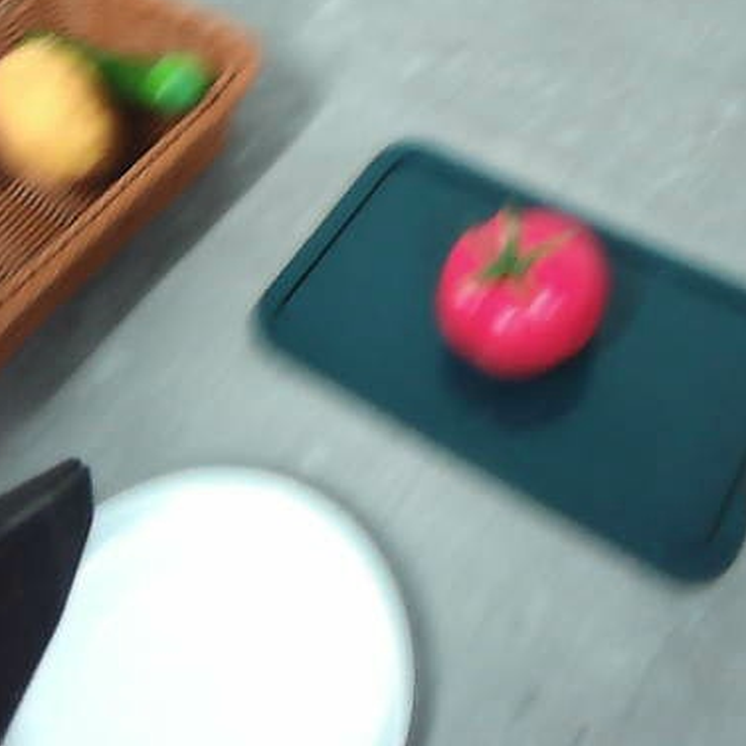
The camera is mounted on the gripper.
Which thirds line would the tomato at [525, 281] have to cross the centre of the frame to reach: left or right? left
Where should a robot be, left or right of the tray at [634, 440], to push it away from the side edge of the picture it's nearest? right
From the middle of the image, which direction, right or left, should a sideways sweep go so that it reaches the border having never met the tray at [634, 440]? left
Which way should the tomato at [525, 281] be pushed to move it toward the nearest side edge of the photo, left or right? right
